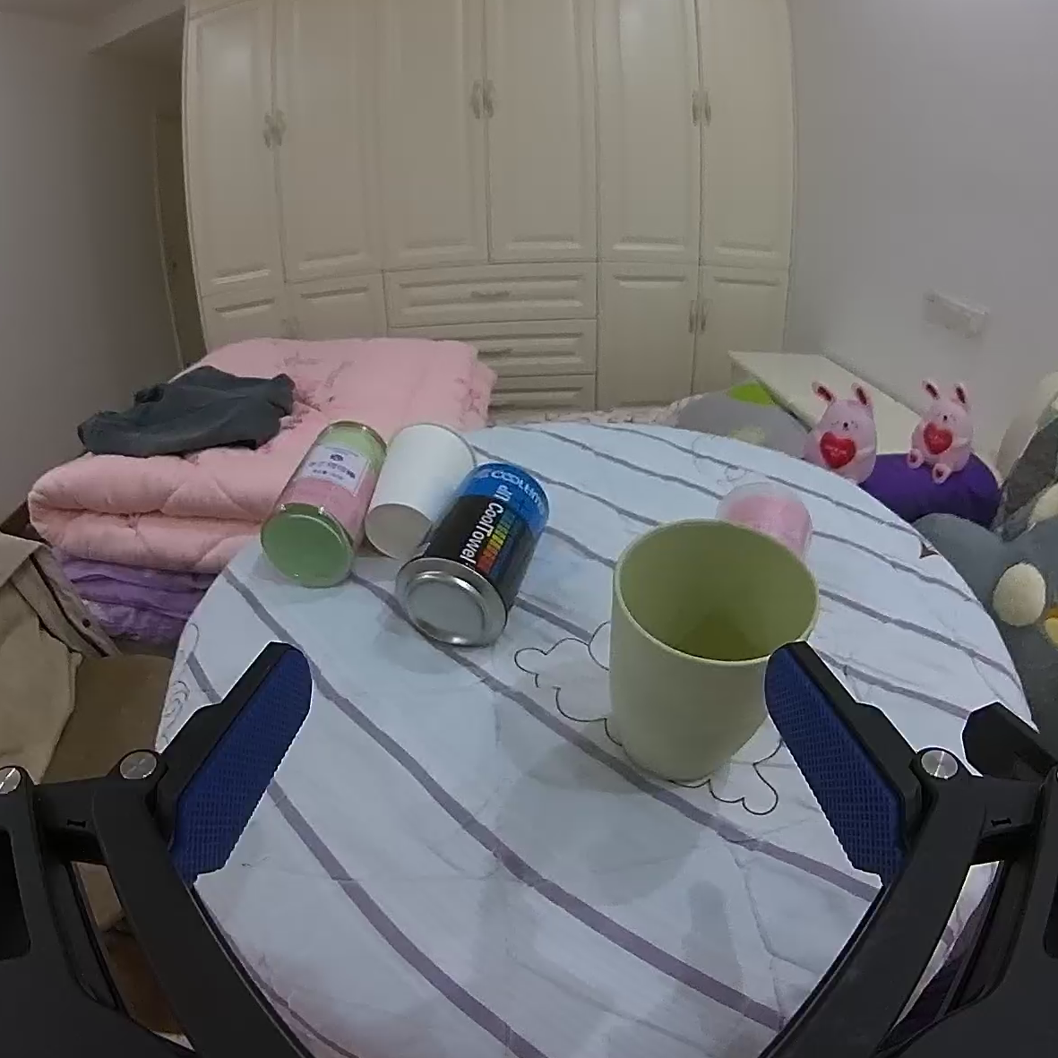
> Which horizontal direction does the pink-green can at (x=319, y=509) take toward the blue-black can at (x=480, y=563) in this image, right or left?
right
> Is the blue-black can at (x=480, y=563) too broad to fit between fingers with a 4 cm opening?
yep
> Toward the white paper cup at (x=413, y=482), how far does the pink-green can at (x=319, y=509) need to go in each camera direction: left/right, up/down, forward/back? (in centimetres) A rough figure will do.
right: 5 cm; up: 2 cm; forward: 4 cm
